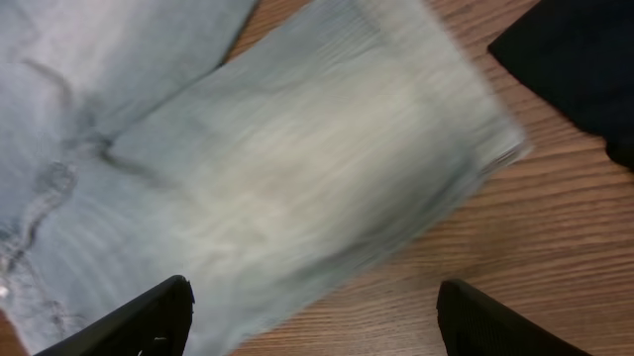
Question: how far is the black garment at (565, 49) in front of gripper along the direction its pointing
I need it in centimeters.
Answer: 16.3

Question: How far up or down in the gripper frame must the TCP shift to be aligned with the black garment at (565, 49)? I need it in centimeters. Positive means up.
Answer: 6.0

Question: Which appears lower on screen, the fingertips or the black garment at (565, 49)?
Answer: the fingertips

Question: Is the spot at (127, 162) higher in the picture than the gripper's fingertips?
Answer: yes

